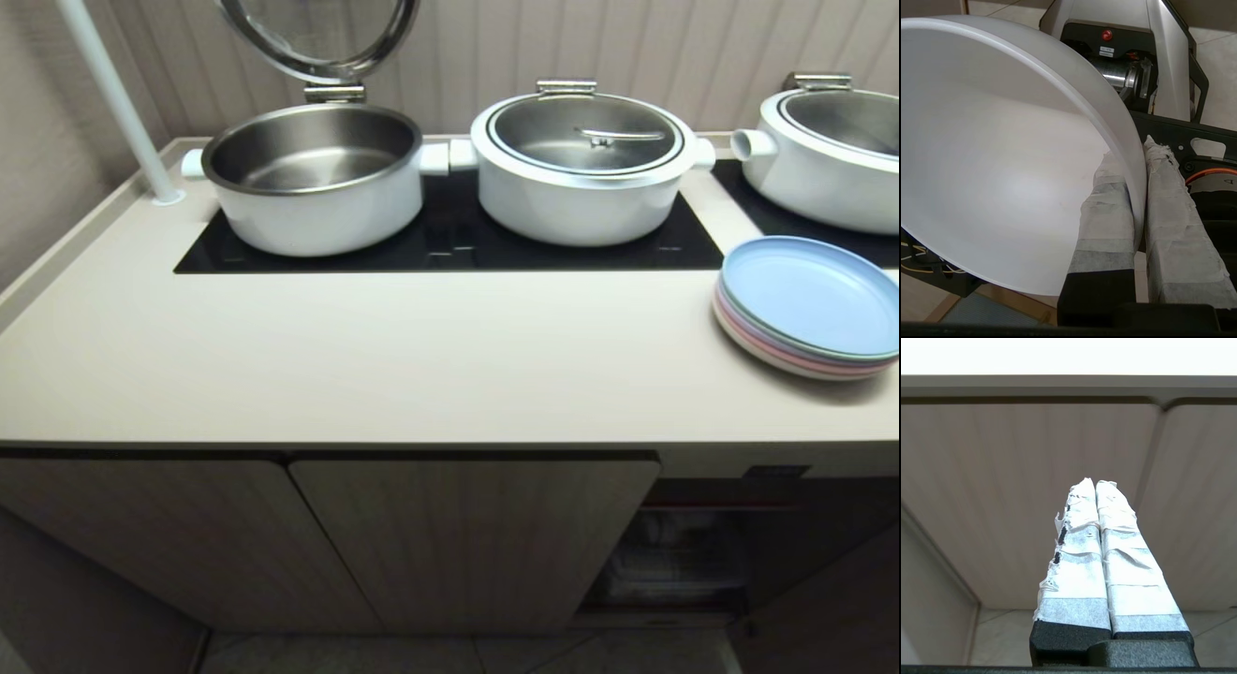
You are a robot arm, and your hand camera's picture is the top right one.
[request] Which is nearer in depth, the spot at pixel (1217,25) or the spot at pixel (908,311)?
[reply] The spot at pixel (1217,25)
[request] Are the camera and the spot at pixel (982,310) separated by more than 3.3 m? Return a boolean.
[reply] False
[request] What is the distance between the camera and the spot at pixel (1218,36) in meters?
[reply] About 0.90 m
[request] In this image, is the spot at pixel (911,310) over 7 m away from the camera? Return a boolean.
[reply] False
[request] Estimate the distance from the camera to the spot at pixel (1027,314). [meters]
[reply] About 2.11 m
